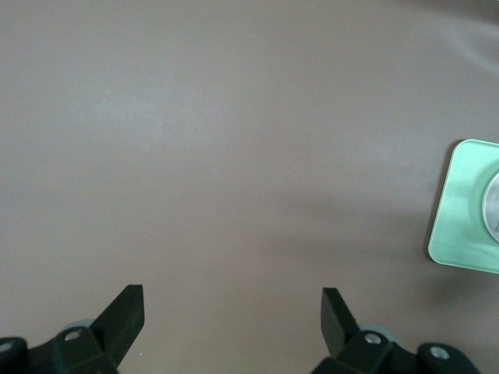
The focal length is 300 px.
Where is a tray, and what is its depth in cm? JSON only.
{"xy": [460, 214], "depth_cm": 62.9}
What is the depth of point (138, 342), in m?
0.651
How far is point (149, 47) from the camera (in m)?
0.584
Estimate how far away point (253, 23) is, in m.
0.583
